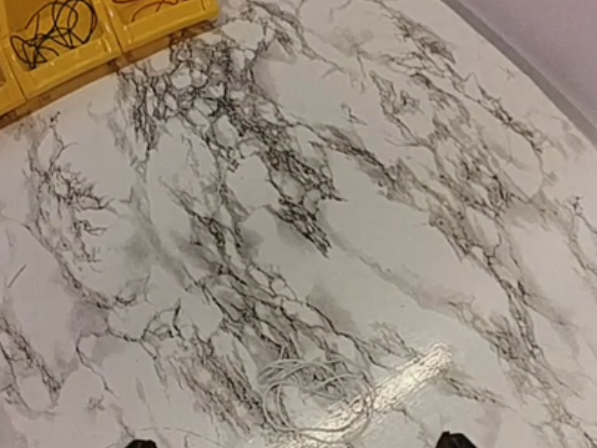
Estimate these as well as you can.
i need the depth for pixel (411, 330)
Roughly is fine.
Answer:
41 cm.
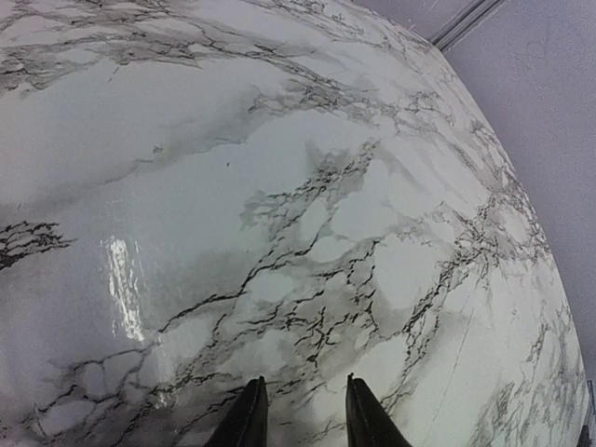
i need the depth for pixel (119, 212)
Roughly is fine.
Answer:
11 cm.
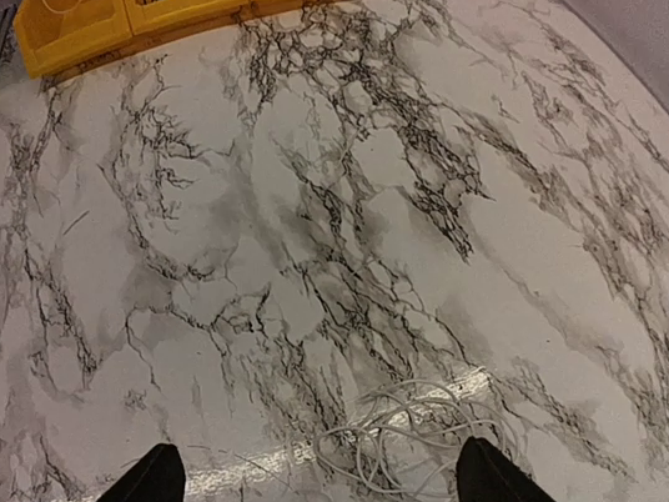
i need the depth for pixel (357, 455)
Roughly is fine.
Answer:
23 cm.
